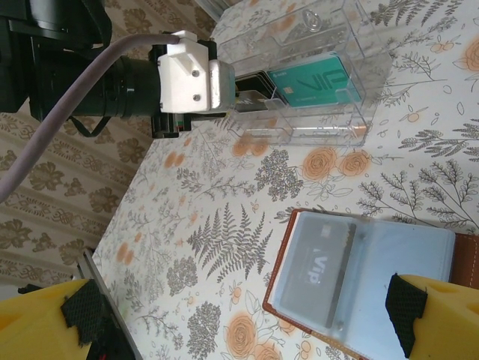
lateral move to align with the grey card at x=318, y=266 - Right 7 centimeters
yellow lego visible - N
